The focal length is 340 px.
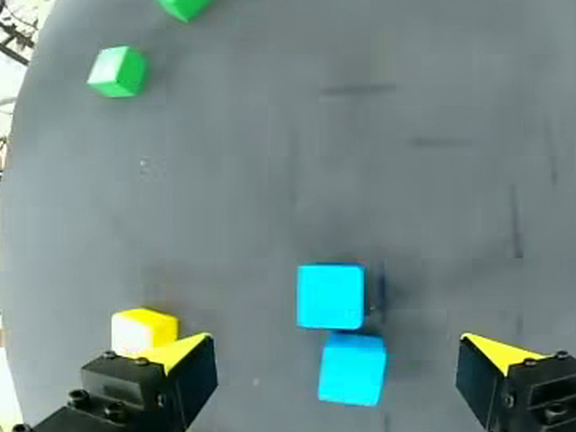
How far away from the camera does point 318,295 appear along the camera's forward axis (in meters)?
0.16

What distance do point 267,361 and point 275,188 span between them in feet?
0.34

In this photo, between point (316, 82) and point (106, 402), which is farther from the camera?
point (316, 82)

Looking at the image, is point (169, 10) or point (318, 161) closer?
point (318, 161)

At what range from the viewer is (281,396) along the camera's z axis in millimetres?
184

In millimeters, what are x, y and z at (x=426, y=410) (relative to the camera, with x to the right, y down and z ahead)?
(77, 117, 163)

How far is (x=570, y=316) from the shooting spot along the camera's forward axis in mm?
147

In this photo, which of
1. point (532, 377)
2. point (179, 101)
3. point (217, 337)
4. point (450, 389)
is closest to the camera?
point (532, 377)

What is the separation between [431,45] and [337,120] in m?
0.08

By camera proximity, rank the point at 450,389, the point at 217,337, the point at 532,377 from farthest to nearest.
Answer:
the point at 217,337, the point at 450,389, the point at 532,377

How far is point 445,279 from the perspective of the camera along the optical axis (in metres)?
0.17

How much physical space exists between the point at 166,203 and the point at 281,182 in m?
0.08

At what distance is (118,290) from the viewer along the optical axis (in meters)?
0.22

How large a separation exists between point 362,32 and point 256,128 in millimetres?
95

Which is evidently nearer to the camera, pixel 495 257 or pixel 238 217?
pixel 495 257

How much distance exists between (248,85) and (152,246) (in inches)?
4.81

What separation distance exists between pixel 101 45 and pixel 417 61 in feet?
0.90

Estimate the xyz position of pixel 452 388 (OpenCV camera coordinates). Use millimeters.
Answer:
(92, 102, 161)

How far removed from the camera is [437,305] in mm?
169

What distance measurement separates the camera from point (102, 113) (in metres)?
0.24

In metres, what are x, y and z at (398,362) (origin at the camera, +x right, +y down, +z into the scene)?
(0.060, 0.084, 0.171)

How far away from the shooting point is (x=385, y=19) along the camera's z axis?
19.4cm

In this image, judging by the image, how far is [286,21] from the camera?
0.21 metres
